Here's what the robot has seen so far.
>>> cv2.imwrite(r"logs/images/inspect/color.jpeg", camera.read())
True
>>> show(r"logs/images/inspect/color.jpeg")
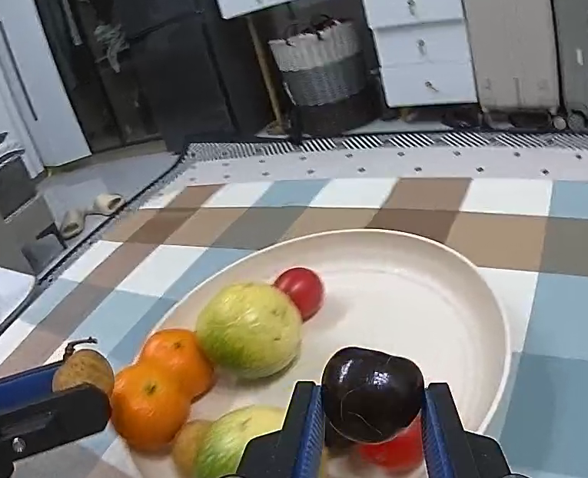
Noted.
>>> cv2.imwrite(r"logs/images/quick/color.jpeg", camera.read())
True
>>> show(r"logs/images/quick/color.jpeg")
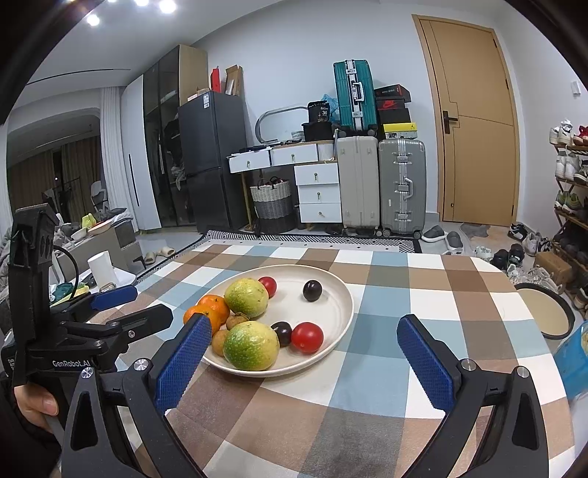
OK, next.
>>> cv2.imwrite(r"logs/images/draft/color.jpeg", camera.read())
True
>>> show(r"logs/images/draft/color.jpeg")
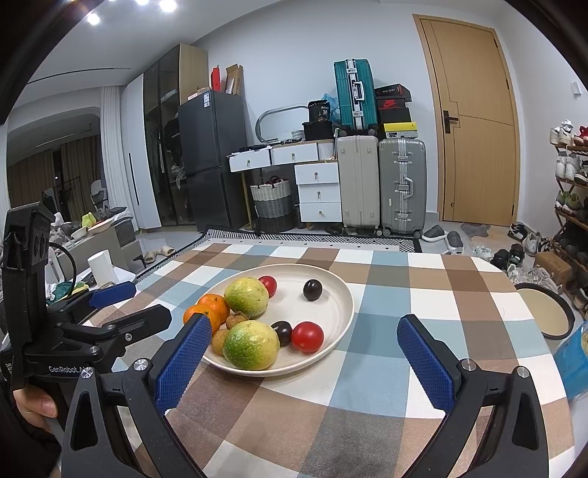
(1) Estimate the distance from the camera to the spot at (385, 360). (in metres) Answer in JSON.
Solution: {"estimate_m": 0.2}
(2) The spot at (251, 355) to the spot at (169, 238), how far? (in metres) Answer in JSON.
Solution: {"estimate_m": 2.7}
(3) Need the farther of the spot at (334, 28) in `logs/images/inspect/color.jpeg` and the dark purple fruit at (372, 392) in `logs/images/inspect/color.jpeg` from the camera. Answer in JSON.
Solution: {"estimate": "spot at (334, 28) in `logs/images/inspect/color.jpeg`"}
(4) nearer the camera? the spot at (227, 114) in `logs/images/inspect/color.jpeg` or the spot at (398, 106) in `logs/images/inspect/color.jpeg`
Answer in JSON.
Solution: {"estimate": "spot at (398, 106) in `logs/images/inspect/color.jpeg`"}
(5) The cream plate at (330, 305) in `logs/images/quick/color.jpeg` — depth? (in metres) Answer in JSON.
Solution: {"estimate_m": 0.3}
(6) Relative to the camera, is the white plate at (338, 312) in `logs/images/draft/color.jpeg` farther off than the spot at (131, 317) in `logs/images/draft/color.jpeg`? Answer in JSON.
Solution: {"estimate": true}
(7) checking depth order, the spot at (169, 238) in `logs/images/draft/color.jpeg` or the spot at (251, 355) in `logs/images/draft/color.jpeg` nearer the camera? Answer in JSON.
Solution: {"estimate": "spot at (251, 355) in `logs/images/draft/color.jpeg`"}
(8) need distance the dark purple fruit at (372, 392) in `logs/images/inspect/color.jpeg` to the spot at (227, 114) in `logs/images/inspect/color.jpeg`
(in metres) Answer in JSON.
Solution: {"estimate_m": 2.1}
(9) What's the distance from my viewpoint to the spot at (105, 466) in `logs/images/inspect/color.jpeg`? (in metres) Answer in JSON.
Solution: {"estimate_m": 0.2}
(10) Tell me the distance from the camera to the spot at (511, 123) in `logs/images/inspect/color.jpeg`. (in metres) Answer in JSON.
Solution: {"estimate_m": 1.5}
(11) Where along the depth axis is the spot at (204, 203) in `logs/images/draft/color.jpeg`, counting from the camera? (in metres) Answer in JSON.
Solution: {"estimate_m": 2.1}
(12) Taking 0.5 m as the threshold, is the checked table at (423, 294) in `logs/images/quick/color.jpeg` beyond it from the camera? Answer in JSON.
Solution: {"estimate": false}
